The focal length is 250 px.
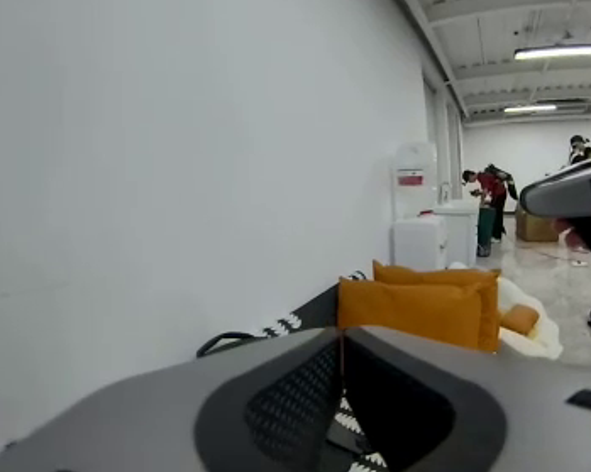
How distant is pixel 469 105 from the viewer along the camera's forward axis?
350.5cm

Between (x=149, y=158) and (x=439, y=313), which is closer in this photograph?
(x=149, y=158)

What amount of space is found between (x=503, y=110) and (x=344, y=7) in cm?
433.1

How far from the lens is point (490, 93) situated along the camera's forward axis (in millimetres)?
3236

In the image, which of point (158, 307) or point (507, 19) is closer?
point (158, 307)

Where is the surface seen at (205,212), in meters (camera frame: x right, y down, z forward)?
(-0.233, -0.059, 0.648)

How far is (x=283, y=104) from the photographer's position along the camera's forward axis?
82.0cm

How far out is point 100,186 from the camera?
1.478 feet

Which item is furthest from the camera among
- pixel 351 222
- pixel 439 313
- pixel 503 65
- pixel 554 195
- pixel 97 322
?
pixel 503 65

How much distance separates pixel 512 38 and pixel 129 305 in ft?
13.08

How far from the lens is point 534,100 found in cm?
286.0

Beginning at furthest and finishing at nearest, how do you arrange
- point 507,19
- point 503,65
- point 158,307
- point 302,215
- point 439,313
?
point 503,65
point 507,19
point 302,215
point 439,313
point 158,307

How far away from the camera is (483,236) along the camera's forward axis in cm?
282.1

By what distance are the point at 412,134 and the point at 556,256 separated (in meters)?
2.50

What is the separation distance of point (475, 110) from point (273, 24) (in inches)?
184.80

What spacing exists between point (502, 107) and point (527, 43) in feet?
5.72

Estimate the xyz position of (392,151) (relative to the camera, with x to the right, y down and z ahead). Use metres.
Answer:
(0.647, -0.565, 1.576)

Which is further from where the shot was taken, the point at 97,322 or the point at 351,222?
the point at 351,222

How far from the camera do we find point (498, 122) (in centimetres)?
352.4

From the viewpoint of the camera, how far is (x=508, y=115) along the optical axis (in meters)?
3.41

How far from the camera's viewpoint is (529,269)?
2.12 meters

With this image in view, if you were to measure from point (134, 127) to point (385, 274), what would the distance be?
0.95 m

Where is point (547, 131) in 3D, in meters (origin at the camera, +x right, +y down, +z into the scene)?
(4.419, -1.742, 3.022)
